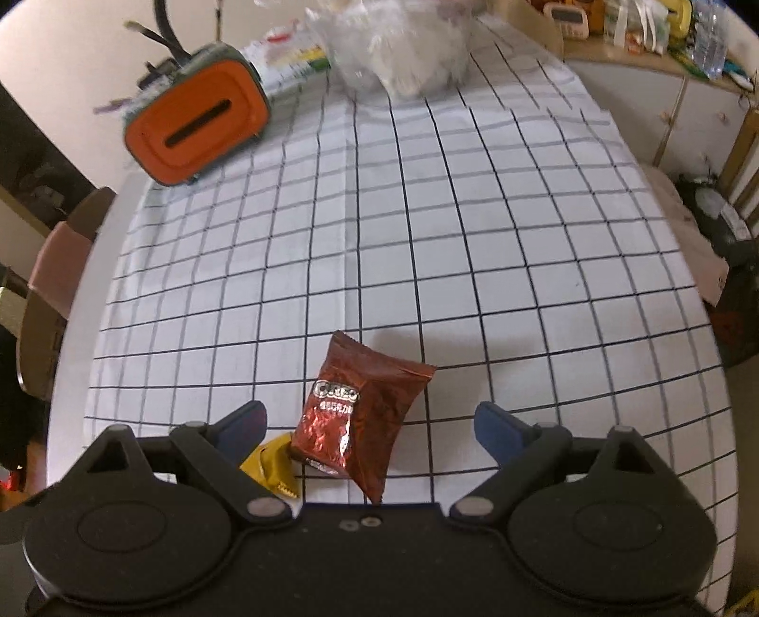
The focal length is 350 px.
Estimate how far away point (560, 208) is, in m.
0.283
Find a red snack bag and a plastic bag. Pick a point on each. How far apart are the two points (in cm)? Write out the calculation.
Red snack bag: pixel (365, 390), depth ≈ 20.7 cm
Plastic bag: pixel (407, 46), depth ≈ 31.3 cm
Difference in the image plane ≈ 36.1 cm
Depth difference = 31.3 - 20.7 = 10.6 cm
Distance = sqrt(difference in the image plane^2 + depth difference^2) = sqrt(36.1^2 + 10.6^2) = 37.6 cm
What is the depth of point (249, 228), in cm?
36.0
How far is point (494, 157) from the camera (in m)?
0.324
